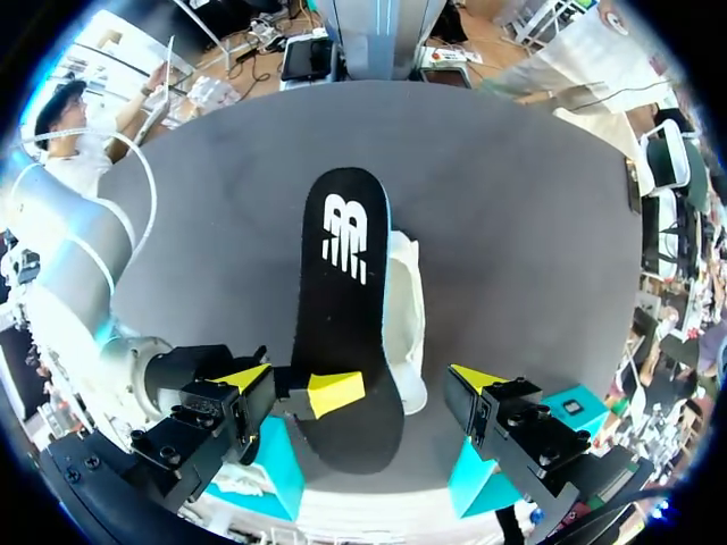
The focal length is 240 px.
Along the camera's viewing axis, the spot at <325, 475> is 46.8 cm out.
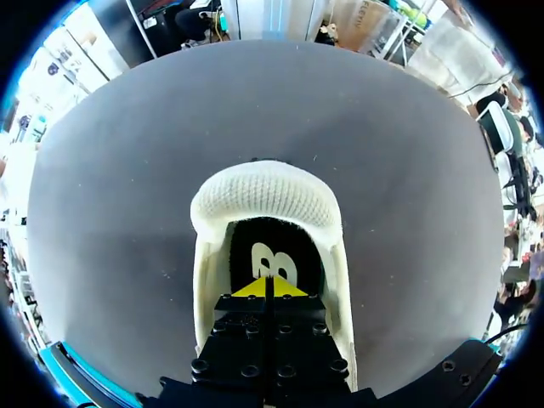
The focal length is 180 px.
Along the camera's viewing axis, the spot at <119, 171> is 16.3 cm out.
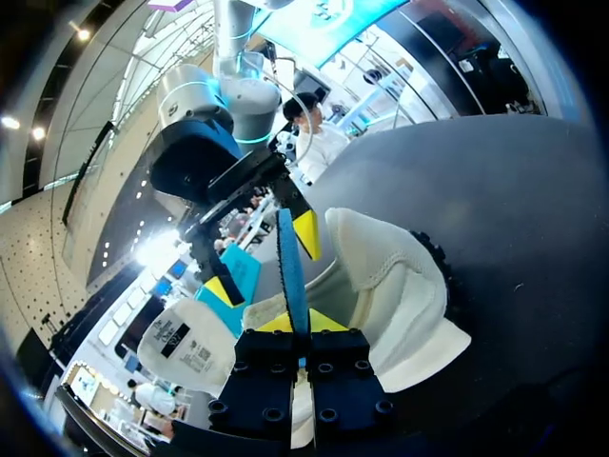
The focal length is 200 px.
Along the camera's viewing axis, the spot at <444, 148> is 24.2 cm out.
